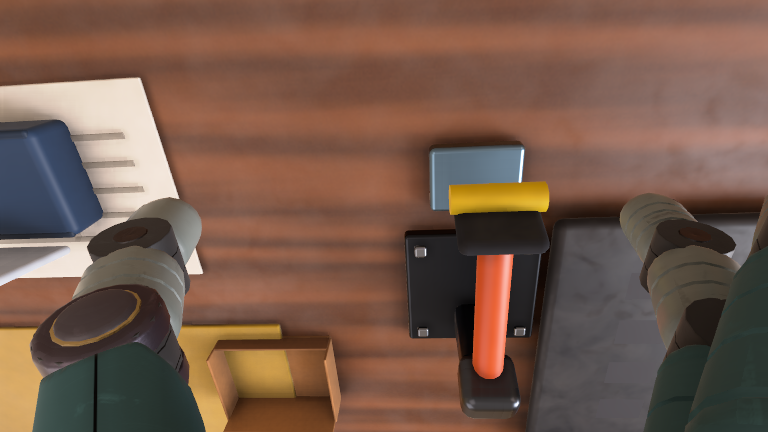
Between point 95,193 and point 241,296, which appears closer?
point 95,193

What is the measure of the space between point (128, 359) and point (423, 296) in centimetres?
32.8

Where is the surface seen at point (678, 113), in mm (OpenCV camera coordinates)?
(241, -84, 333)

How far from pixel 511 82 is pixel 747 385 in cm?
30.4

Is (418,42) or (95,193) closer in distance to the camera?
(418,42)

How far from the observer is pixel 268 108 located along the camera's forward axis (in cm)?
35.1

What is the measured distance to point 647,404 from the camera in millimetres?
447

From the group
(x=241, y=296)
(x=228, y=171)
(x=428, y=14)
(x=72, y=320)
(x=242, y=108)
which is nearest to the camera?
(x=72, y=320)

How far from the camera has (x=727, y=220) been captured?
34.6 cm

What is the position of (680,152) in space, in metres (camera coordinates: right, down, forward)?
(0.253, -0.054, 0.347)

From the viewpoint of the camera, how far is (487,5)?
306 millimetres

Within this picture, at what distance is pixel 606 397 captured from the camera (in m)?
0.446

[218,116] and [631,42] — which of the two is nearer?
[631,42]

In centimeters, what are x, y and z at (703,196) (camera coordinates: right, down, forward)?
(28.6, -1.7, 36.4)

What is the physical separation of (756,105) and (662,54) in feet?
0.303

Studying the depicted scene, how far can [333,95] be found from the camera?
0.343 meters

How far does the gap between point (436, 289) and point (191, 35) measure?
313 mm

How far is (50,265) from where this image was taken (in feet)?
1.433

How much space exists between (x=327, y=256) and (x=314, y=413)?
20.7 cm

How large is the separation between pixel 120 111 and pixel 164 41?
7.6cm

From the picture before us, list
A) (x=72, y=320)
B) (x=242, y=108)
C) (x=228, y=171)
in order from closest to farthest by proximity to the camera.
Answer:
(x=72, y=320)
(x=242, y=108)
(x=228, y=171)

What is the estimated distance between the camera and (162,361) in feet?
0.371

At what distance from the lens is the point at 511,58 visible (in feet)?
1.055
